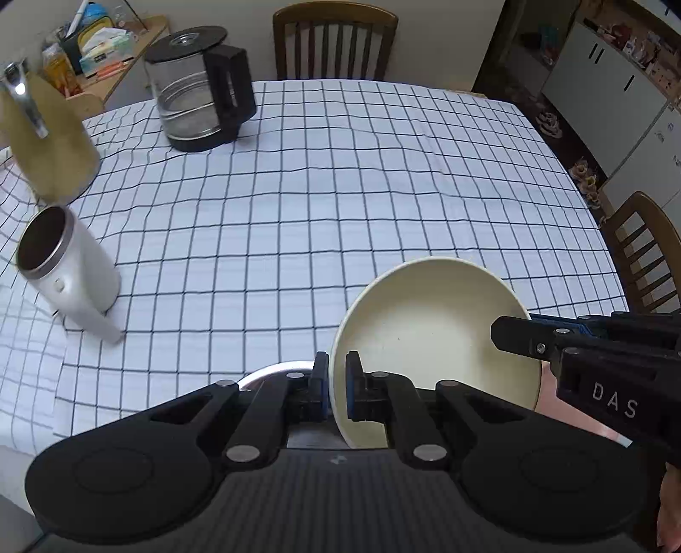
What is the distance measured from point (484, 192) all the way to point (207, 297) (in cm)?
43.8

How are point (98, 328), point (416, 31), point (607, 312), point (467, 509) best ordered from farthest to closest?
point (416, 31), point (607, 312), point (98, 328), point (467, 509)

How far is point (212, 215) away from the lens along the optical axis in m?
0.400

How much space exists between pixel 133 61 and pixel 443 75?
122.9 cm

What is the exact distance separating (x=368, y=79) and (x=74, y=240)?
1268mm

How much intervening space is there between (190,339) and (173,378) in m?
0.049

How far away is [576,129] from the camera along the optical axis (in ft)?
5.523

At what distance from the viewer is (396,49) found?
102.8 cm

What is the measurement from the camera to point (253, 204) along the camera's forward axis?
41.3cm

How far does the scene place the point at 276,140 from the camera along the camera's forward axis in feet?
1.548

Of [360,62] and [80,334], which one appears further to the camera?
[360,62]

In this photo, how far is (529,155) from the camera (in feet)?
1.754

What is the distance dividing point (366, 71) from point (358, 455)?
1383mm

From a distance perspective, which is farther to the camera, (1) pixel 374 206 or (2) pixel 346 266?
(1) pixel 374 206

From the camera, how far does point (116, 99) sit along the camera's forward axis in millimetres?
547

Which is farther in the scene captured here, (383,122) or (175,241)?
(383,122)

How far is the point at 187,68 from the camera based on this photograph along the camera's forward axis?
0.323 metres

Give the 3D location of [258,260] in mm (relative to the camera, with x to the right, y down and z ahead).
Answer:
(-95, -29, 378)

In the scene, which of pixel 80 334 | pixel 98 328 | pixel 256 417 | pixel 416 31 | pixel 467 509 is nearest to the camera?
pixel 467 509

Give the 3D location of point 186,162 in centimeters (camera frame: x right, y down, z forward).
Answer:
(-23.9, -19.2, 43.9)

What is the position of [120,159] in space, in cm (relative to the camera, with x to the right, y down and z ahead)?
(-38.8, -22.2, 44.1)

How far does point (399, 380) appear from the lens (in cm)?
10.3

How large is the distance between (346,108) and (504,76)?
2.834 m
